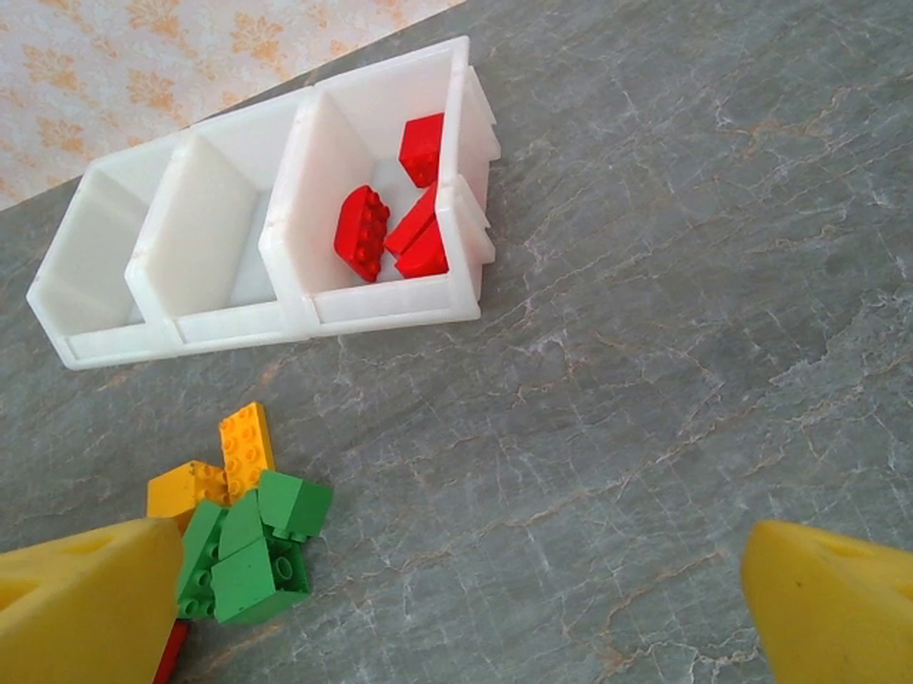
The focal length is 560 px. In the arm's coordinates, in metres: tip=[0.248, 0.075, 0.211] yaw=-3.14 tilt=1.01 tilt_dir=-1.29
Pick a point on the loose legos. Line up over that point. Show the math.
Loose legos: pixel (250, 549)
Where the gripper would land: (640, 605)
Gap right in the picture ≈ -0.201 m
Gap up in the picture ≈ 0.030 m
Picture right, in the arm's axes = (cos(yaw), sin(yaw)) = (cos(-3.14), sin(-3.14)) = (-1.000, -0.002)
Picture up, in the arm's axes = (-sin(yaw), cos(yaw)) = (0.002, -1.000)
Move = gap right × picture right + gap up × picture up = -0.201 × (-1.000, -0.002) + 0.030 × (0.002, -1.000) = (0.201, -0.030) m
New position = tip + move = (0.248, 0.075) + (0.201, -0.030) = (0.449, 0.045) m
Length of the move = √(0.201² + (-0.030)²) = 0.203 m
Lined up already (within 0.02 m)? 0.203 ≥ 0.02, so no
